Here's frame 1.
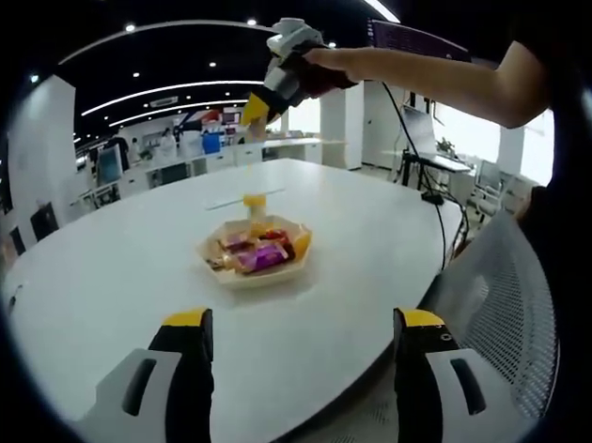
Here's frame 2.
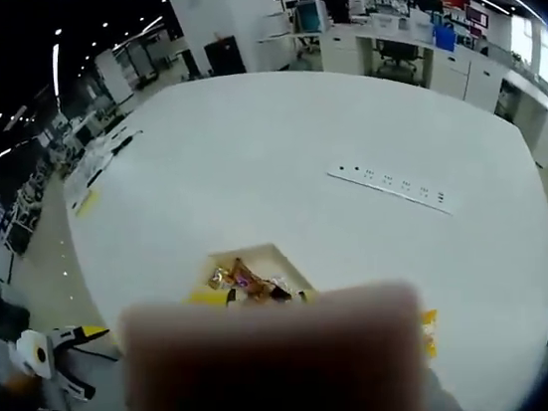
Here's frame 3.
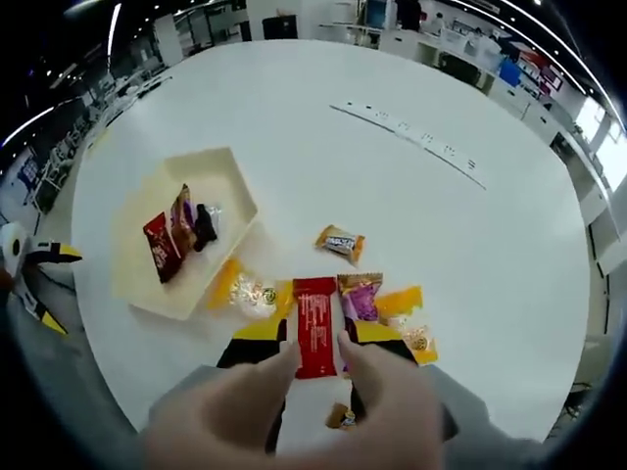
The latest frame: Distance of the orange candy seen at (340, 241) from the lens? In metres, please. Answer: 0.19 metres
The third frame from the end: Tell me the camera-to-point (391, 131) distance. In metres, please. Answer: 3.87 metres
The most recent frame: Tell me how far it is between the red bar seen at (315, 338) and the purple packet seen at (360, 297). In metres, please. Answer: 0.05 metres
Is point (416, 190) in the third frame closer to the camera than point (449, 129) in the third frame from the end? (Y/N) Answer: Y
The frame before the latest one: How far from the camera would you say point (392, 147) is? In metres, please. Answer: 0.43 metres
